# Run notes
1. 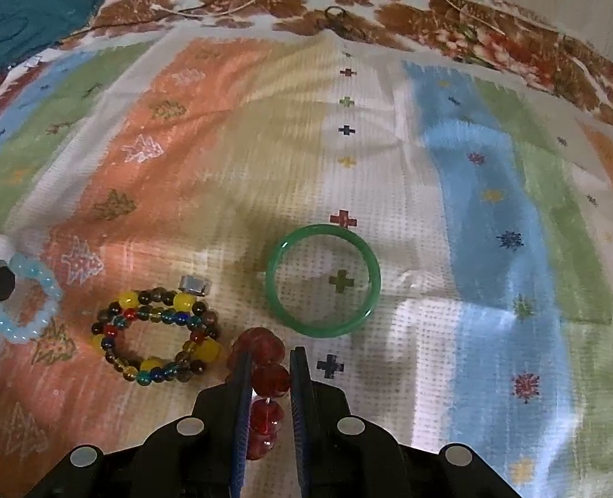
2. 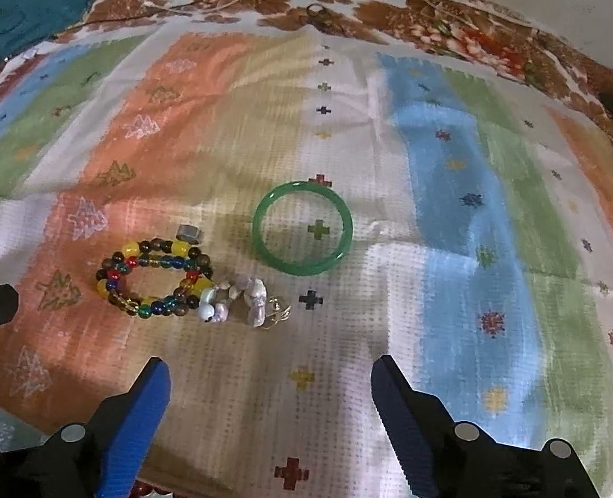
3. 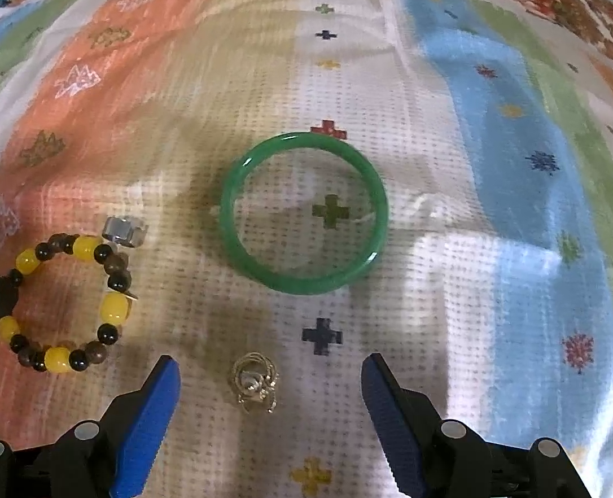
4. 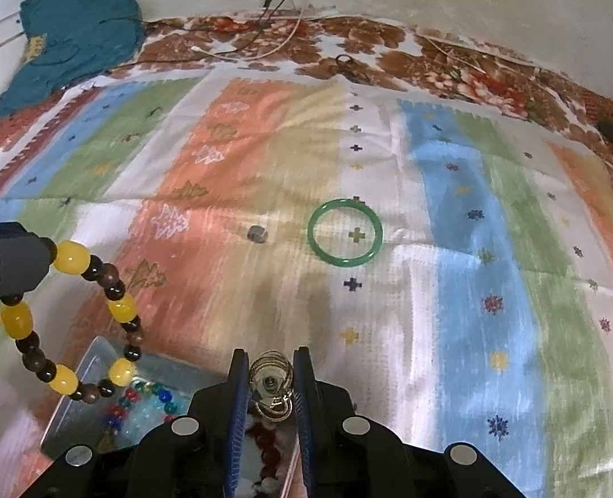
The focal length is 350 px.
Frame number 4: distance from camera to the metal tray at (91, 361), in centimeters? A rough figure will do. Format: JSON {"answer_cm": 18}
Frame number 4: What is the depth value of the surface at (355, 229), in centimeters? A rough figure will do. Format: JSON {"answer_cm": 34}
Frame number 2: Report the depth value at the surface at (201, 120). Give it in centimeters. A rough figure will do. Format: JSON {"answer_cm": 33}
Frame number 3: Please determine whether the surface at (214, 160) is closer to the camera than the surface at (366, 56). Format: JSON {"answer": true}
